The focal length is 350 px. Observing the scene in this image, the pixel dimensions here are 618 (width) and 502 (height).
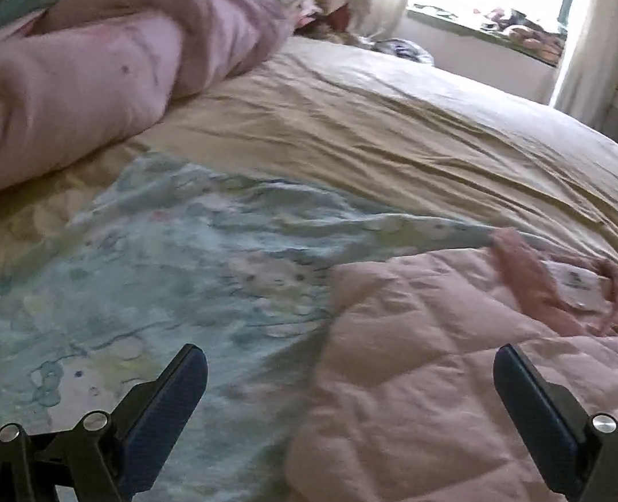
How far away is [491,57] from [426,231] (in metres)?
2.429

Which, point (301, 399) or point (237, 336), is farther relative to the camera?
point (237, 336)

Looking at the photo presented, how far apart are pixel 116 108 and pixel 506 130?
2.818ft

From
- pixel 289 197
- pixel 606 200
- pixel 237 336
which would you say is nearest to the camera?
pixel 237 336

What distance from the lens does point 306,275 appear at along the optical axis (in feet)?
1.117

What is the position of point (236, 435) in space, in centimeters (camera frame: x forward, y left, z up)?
(21.9, 5.3, -12.7)

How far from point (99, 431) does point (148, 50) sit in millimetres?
583

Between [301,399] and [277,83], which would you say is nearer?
[301,399]

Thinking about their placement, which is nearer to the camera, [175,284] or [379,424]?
[379,424]

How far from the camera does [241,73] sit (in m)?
0.838

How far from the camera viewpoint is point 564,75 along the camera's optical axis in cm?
175.3

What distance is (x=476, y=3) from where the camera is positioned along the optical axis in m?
2.062

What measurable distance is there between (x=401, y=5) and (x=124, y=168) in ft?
7.225

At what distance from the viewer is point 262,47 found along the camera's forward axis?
2.689 feet

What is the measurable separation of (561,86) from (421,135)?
2.126 metres

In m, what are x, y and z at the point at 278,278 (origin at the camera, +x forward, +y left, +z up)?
(0.335, 0.029, -0.026)

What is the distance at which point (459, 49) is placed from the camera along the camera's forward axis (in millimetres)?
2068

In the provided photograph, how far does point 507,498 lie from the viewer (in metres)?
0.126

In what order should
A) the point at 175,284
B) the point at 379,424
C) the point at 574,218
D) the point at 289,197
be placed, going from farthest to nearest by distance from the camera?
the point at 574,218, the point at 289,197, the point at 175,284, the point at 379,424

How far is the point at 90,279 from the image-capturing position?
304 millimetres

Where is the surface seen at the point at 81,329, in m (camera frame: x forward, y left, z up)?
(0.263, 0.205, -0.068)

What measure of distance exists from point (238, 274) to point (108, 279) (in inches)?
5.29

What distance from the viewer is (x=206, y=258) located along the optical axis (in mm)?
348
